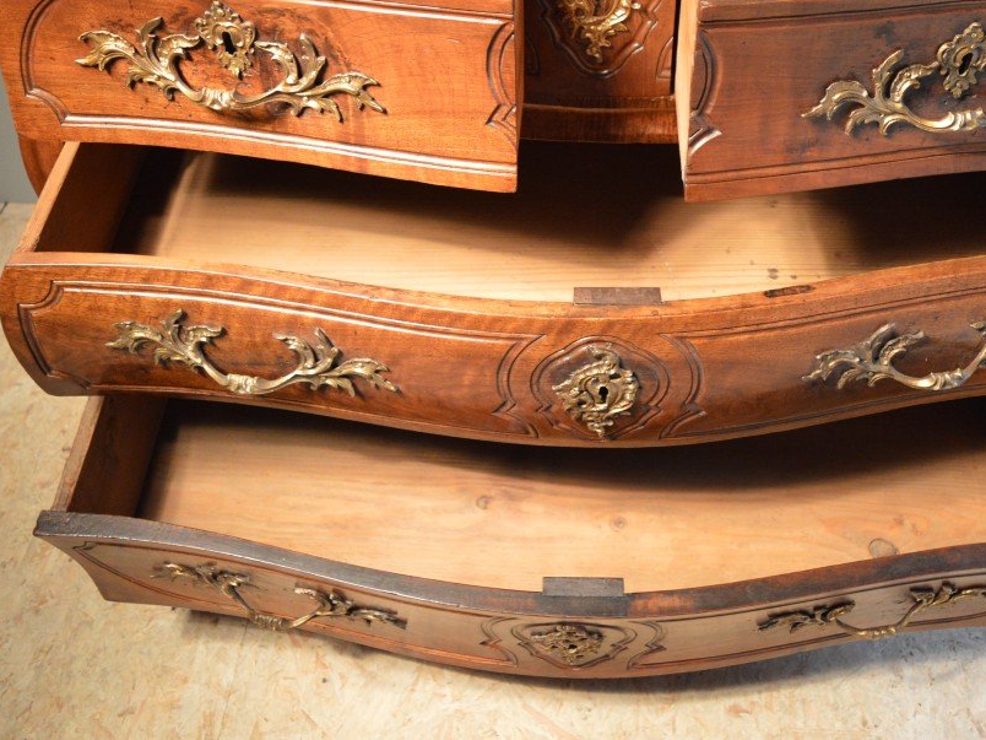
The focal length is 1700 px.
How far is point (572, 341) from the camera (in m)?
1.61
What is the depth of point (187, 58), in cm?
154.9
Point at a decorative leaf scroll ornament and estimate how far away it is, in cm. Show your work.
Pixel: (236, 61)
Endpoints: (82, 41), (385, 108)
Size in the image = sqrt((385 - 82)^2 + (108 - 41)^2) = 310 px
Actual size ≈ 28.0 cm
Depth = focal length * actual size / size in the image = 1700 * 28.0 / 310 = 153.5 cm
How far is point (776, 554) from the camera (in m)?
1.87
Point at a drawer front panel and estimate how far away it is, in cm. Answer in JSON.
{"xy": [592, 345], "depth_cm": 162.0}
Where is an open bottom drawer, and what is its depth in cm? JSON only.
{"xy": [589, 533], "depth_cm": 188.7}
